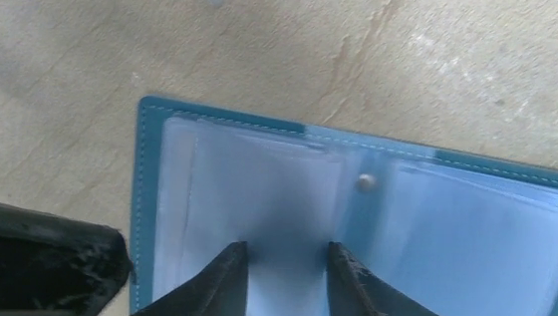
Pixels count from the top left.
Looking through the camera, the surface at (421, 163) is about 140 mm away.
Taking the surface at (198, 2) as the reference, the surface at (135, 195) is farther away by 22 mm.
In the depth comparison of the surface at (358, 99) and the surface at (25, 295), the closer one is the surface at (25, 295).
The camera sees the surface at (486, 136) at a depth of 136 mm.
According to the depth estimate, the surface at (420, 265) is 146 mm from the camera.
